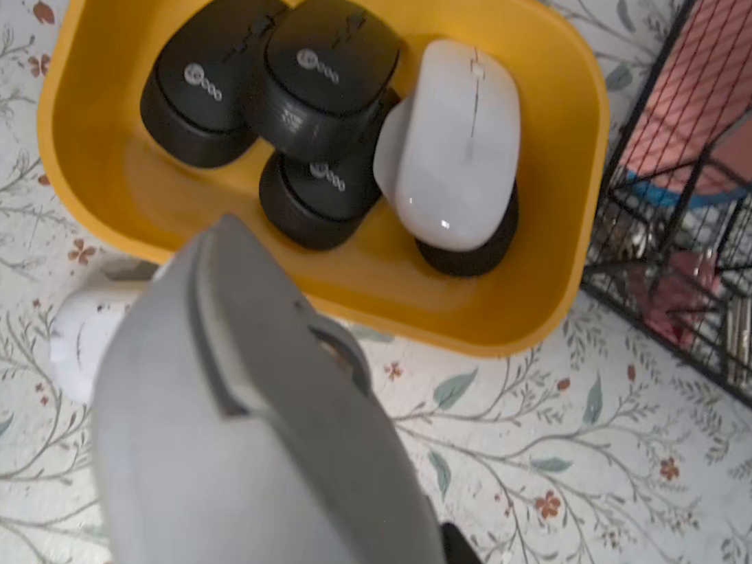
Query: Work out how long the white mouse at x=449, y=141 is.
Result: 10.5cm
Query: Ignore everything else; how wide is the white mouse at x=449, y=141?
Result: 6.8cm
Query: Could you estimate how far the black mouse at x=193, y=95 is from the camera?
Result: 22.0cm
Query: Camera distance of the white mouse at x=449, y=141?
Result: 21.7cm
